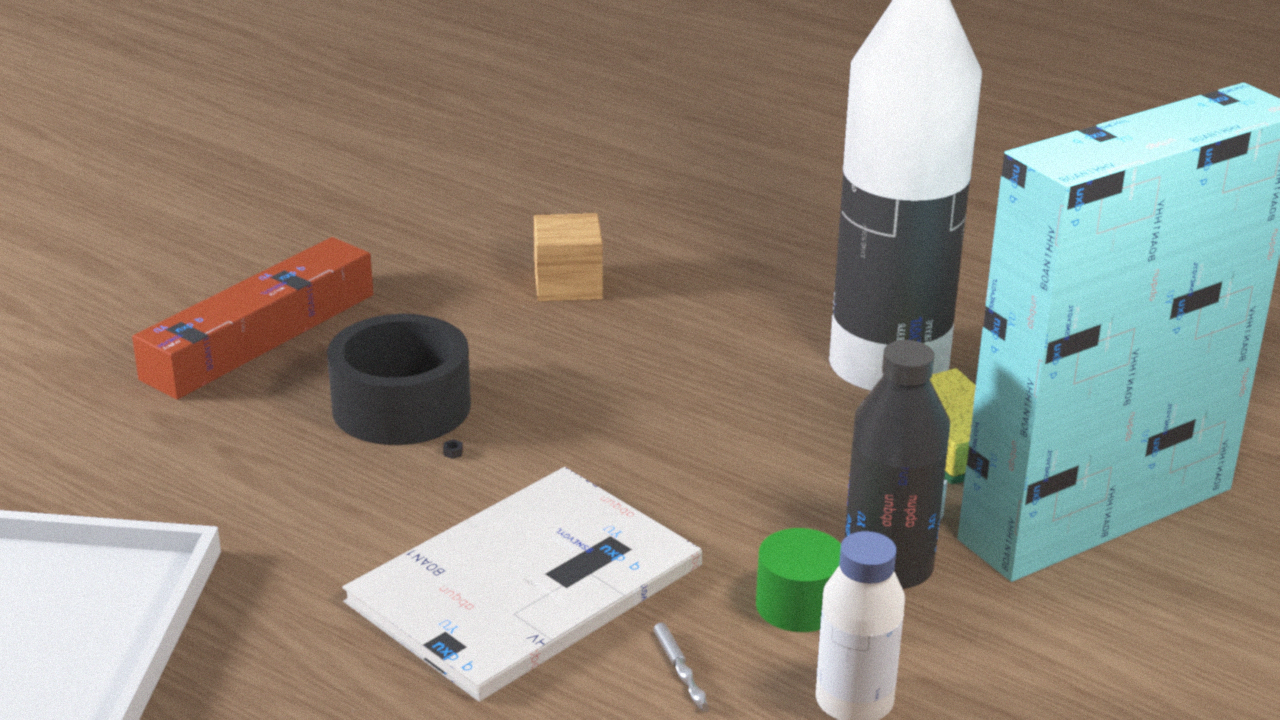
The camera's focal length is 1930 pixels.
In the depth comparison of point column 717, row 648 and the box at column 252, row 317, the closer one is point column 717, row 648.
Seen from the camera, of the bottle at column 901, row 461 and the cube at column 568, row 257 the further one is the cube.
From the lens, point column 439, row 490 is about one hundred twenty-eight centimetres away.
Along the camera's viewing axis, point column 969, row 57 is one hundred twenty-nine centimetres out.
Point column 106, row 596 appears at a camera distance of one hundred eighteen centimetres.
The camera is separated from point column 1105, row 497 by one hundred twenty-two centimetres.
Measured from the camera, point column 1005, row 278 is one hundred thirteen centimetres away.
